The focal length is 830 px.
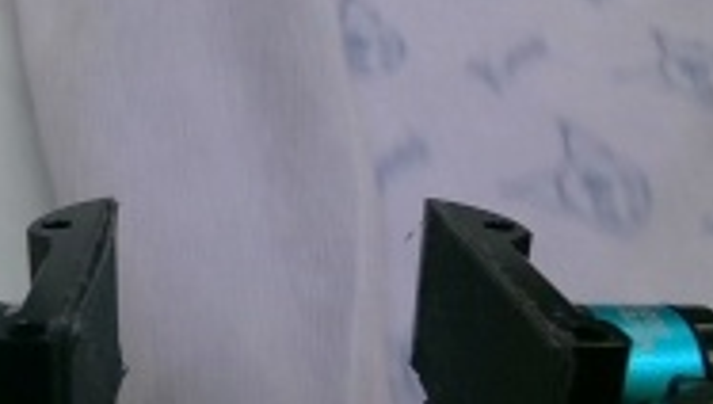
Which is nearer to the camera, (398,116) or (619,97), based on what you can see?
(398,116)

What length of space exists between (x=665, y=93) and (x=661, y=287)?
0.062 m

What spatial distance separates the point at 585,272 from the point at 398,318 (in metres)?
0.046

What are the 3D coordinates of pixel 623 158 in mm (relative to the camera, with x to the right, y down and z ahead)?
(57, -9, 197)

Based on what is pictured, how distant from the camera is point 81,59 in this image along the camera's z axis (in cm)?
15.2

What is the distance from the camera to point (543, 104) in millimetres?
202

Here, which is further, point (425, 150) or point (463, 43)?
point (463, 43)

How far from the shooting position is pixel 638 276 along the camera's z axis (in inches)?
6.89

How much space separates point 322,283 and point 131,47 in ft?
0.202

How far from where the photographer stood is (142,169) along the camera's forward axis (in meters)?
0.132

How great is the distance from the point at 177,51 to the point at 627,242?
9.8cm

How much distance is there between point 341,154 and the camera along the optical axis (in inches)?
5.85

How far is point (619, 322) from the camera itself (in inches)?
3.30

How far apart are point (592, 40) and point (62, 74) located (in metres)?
0.136

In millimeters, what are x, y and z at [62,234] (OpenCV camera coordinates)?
(-32, 3, 86)

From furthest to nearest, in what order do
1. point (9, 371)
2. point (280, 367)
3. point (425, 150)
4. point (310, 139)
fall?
point (425, 150) → point (310, 139) → point (280, 367) → point (9, 371)

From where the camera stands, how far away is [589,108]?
0.205 metres

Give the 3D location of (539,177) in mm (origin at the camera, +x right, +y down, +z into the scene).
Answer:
(37, -5, 184)

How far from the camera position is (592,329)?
0.077 m

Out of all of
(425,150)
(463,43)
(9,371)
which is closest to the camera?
(9,371)

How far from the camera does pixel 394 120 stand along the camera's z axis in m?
0.183

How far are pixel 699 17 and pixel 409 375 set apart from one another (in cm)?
16.1
